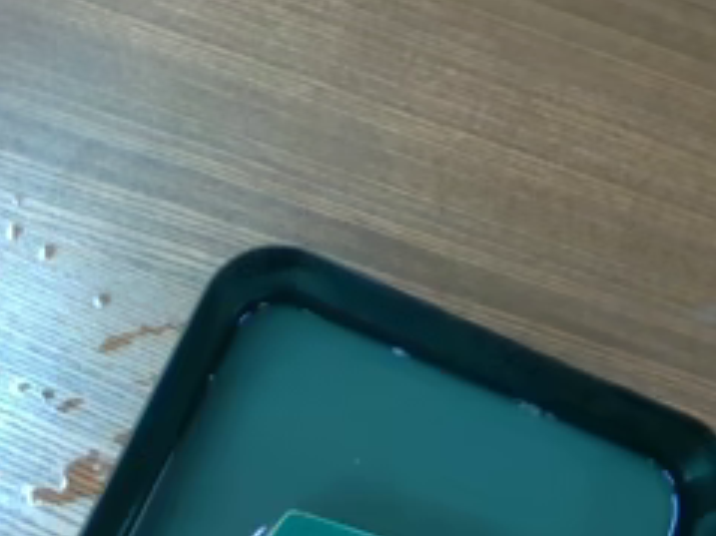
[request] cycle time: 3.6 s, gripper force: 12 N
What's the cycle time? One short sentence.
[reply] The cycle time is 3.6 s.
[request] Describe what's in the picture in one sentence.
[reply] A dark-rimmed tray with a teal-looking inside sits on a wood-grain surface with some drops of liquid to its left, and the corner of a green object shows at the bottom edge.
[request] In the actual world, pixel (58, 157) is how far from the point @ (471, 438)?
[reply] 7.4 inches
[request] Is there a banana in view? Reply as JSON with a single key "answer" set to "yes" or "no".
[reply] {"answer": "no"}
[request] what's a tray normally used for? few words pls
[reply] Holding or carrying items
